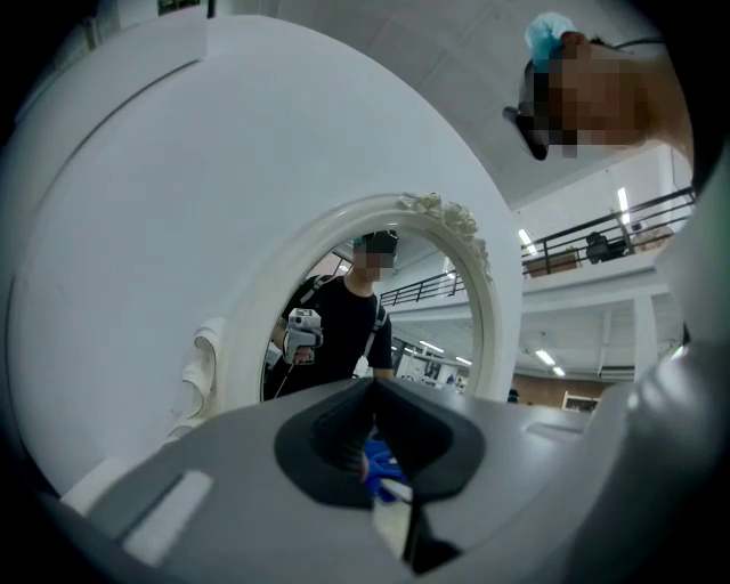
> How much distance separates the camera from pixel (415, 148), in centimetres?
40.5 centimetres
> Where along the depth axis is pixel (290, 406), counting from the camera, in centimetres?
6.8 centimetres
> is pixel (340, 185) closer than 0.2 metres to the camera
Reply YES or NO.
NO
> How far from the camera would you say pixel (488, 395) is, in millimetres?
329 millimetres
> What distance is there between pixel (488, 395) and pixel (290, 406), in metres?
0.461 metres
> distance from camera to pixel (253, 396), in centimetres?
17.6 centimetres
